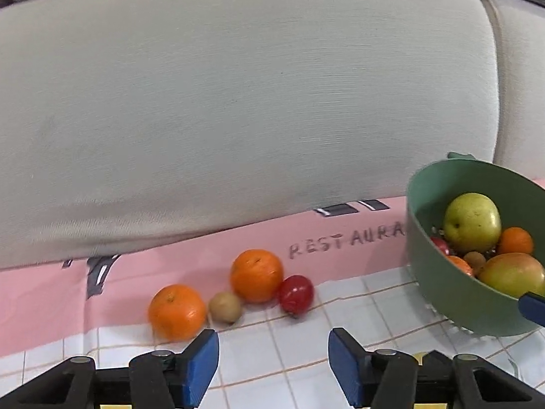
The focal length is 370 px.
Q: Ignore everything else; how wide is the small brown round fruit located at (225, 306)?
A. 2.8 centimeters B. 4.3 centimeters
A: A.
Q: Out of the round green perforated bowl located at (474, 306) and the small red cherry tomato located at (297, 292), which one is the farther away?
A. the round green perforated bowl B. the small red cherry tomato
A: B.
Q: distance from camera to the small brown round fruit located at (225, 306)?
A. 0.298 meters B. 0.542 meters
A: A.
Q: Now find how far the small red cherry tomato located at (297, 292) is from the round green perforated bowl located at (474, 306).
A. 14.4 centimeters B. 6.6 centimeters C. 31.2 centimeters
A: A.
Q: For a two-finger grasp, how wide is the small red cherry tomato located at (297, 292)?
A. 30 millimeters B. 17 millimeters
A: A.
